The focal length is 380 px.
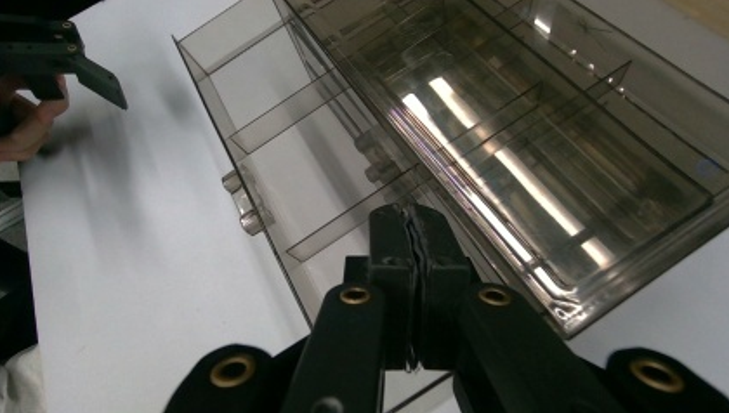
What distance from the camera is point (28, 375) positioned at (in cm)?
38.6

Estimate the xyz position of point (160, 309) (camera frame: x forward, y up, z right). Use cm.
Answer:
(26.0, -7.2, -14.1)

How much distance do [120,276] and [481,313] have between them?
0.295 meters

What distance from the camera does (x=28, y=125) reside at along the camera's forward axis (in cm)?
30.0

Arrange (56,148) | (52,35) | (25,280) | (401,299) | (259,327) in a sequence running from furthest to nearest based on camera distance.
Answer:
1. (25,280)
2. (56,148)
3. (52,35)
4. (259,327)
5. (401,299)

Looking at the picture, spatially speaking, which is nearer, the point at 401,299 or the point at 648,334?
the point at 401,299

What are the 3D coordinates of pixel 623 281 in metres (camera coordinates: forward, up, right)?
(0.111, -0.022, 0.076)

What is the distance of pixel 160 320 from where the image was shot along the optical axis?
0.842 feet

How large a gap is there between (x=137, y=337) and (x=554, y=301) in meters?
0.262

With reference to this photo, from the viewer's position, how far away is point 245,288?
0.252 metres

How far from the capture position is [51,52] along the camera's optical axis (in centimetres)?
26.1

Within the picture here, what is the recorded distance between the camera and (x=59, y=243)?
30.3cm

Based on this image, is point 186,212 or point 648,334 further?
point 186,212

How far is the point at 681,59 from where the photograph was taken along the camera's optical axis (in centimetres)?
24.4

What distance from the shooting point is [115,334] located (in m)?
0.260

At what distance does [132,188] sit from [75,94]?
0.511 feet

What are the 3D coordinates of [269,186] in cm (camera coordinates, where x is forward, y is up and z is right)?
(28.0, 1.5, -7.0)

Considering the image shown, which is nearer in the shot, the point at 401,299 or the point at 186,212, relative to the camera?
the point at 401,299

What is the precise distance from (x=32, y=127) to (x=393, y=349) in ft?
1.193

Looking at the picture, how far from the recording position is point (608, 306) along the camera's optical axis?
10.9cm

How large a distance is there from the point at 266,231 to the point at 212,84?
124 millimetres

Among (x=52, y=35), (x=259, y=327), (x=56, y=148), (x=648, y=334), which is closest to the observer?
(x=648, y=334)

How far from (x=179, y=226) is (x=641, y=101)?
30.6cm
